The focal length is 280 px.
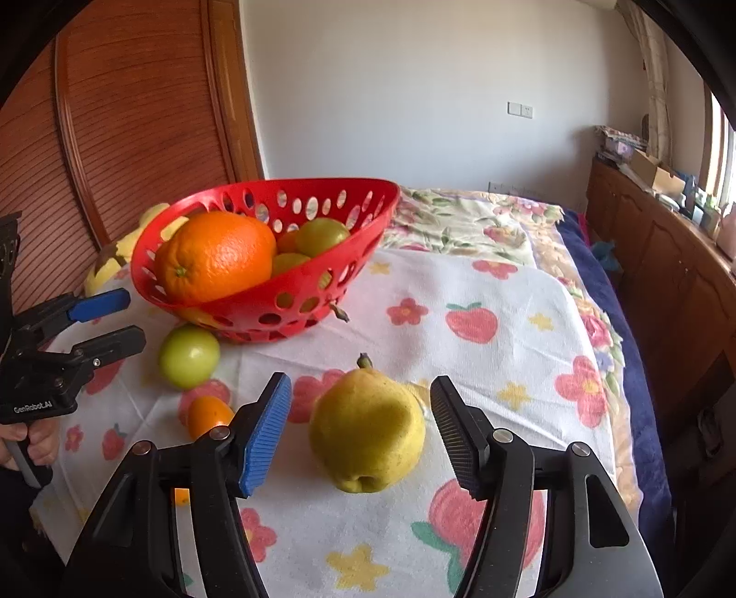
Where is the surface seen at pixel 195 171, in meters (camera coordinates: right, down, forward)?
(-0.660, -0.535, 0.907)

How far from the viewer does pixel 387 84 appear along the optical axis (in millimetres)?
1426

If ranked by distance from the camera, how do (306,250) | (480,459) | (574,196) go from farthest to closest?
(574,196), (306,250), (480,459)

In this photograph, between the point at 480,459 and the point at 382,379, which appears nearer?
the point at 480,459

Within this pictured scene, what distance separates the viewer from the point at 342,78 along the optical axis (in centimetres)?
146.1

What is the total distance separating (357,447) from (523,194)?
82.11 inches

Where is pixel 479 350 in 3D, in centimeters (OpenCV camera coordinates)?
(9.5, 3.6, 20.9)

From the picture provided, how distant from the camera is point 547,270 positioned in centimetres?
70.5

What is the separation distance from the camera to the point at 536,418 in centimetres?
15.6

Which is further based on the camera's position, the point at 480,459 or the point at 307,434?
the point at 307,434

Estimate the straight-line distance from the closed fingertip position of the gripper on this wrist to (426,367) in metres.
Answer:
0.087

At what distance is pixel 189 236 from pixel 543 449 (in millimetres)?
192

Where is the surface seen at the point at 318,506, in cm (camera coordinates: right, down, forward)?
(-2.4, 11.5, 13.1)

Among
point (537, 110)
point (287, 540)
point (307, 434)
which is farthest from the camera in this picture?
point (537, 110)

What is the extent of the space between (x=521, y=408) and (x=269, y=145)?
7.893ft

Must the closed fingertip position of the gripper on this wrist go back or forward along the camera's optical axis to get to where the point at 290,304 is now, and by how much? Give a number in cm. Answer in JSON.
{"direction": "forward", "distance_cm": 3.4}

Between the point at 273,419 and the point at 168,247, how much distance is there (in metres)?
0.122

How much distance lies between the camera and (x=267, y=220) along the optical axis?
323 millimetres

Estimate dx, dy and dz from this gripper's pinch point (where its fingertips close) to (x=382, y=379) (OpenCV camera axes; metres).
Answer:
(0.010, 0.002, 0.011)

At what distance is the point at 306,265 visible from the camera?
0.454 feet

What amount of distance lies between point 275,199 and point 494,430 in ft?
1.056

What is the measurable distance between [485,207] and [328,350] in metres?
1.042

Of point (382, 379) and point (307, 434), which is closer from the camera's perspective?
point (382, 379)

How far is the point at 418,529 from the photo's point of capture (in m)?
0.116

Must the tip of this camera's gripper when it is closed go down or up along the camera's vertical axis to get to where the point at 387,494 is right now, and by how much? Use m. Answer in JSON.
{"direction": "down", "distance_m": 0.071}

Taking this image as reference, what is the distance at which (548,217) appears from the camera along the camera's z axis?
3.061ft

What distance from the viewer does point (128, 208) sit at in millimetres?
659
